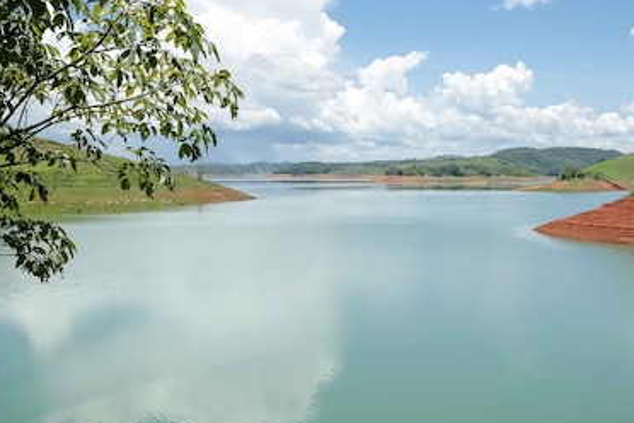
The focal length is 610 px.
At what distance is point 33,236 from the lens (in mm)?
5340

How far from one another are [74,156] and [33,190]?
448 mm

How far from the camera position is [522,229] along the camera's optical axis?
163ft

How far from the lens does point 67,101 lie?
195 inches

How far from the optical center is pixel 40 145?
18.1 feet

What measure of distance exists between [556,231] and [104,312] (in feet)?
114

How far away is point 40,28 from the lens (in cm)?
441

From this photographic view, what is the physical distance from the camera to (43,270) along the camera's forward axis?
5420 mm

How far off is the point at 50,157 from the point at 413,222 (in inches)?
2078

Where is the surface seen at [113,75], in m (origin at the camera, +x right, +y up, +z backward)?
(-1.50, 1.01, -4.68)

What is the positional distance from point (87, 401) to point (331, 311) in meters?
9.54

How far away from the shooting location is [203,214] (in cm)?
6931

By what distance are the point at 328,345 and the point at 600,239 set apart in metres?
31.3

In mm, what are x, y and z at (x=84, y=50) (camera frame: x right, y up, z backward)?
(-1704, 1197, -4669)

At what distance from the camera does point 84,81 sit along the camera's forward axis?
192 inches

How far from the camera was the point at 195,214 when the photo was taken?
69.0m

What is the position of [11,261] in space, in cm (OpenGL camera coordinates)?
(-1511, -245, -3226)
